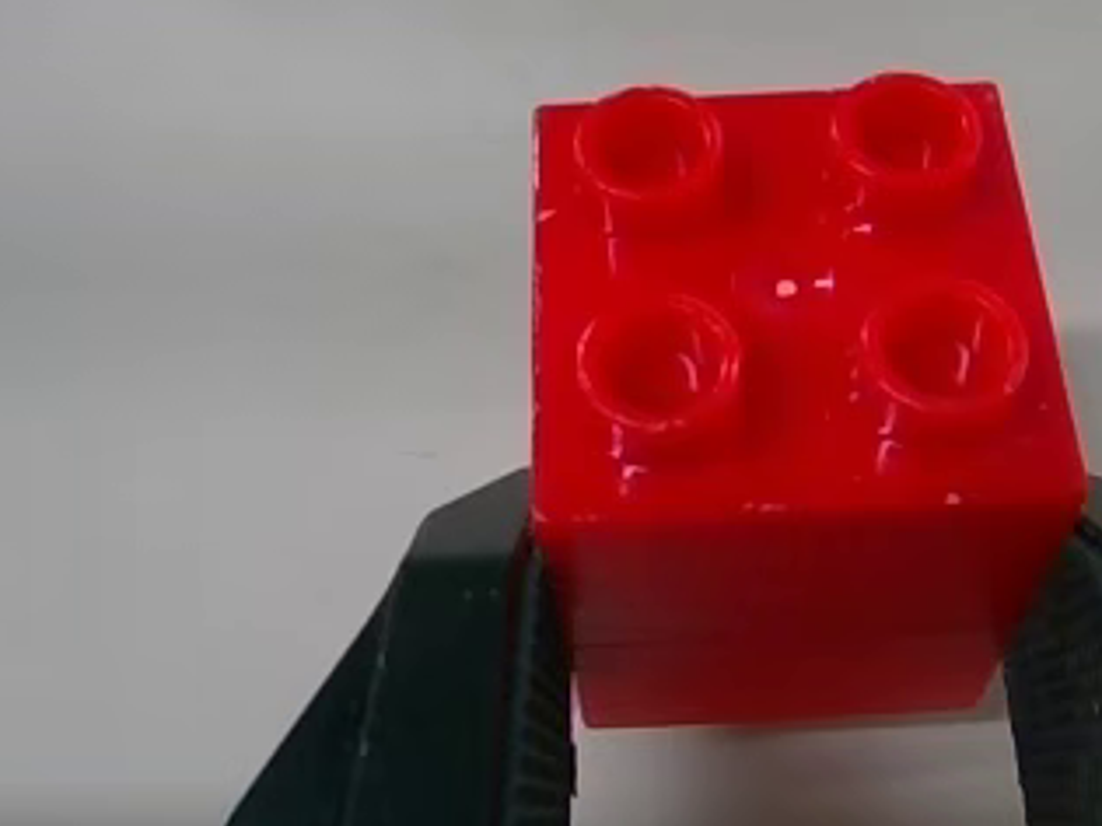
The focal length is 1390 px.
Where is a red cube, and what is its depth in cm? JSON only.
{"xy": [802, 386], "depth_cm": 7.9}
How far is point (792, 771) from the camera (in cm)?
9.9
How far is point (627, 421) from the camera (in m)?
0.076
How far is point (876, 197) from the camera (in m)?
0.084
